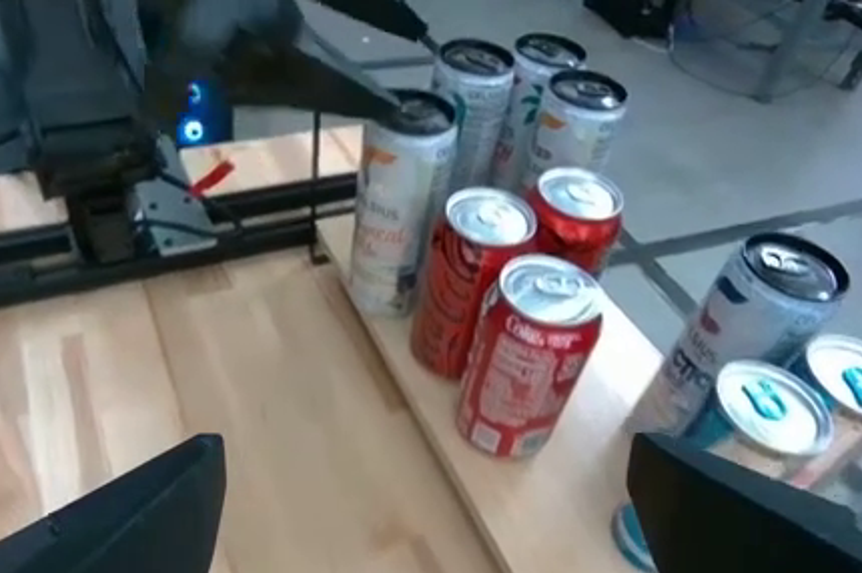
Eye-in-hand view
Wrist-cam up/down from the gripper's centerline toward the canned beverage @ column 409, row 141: Up.
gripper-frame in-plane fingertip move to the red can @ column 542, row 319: Right by 0.072 m, down by 0.045 m.
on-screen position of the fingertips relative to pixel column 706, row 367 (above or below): Below.
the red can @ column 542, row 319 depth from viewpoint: 0.335 m.
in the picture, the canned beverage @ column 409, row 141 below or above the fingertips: Above.
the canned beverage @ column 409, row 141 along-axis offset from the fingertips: 0.307 m.
